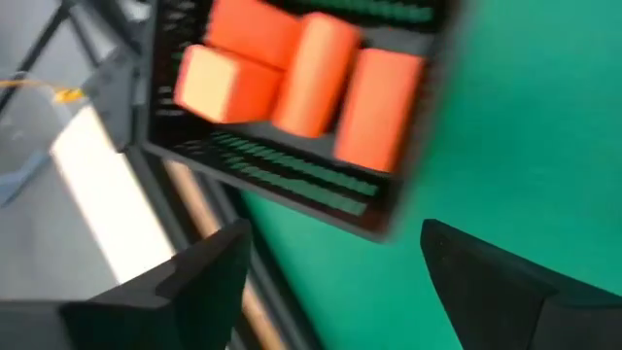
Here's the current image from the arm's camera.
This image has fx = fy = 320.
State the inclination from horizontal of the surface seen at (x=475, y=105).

0°

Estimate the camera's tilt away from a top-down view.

26°

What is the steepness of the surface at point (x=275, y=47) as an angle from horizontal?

37°

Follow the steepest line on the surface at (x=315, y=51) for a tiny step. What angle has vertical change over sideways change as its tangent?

9°

